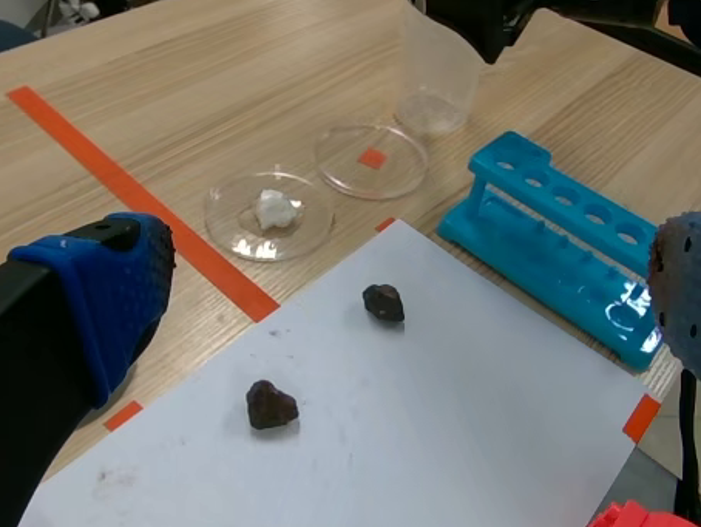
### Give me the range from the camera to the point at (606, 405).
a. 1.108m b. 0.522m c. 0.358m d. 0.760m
c

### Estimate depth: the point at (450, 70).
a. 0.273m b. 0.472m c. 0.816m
b

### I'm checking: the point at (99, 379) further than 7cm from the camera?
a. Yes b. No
a

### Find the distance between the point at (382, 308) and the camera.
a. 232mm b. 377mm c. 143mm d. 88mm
b

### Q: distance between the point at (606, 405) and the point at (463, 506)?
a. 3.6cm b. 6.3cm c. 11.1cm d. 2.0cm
c

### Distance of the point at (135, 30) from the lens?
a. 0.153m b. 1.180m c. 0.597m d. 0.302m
c

